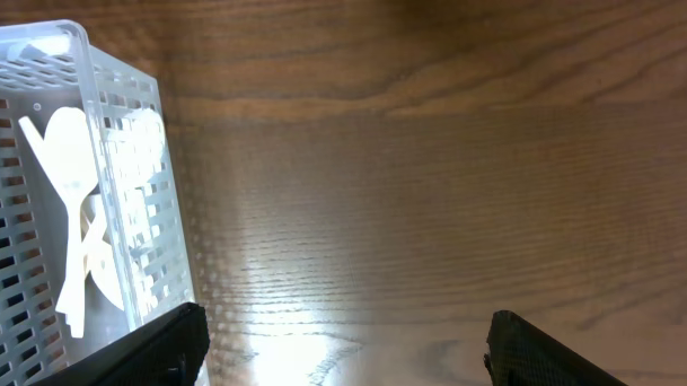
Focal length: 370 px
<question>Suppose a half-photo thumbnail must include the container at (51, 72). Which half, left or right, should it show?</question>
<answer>Left.</answer>
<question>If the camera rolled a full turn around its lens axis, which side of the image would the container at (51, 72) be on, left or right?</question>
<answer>Left.</answer>
